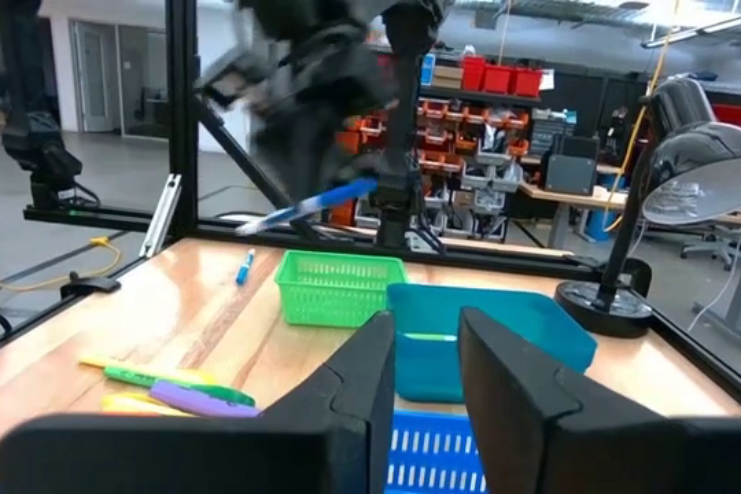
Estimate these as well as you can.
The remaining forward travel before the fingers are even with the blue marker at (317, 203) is 239 millimeters.
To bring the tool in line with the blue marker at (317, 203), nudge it left.
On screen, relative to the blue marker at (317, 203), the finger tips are lower.
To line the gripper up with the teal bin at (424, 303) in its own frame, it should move 39 millimeters right and 175 millimeters down.
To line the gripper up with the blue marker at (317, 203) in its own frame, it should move 58 millimeters left and 33 millimeters down.
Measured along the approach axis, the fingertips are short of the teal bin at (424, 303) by 346 millimeters.
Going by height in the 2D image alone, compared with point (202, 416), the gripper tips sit higher.
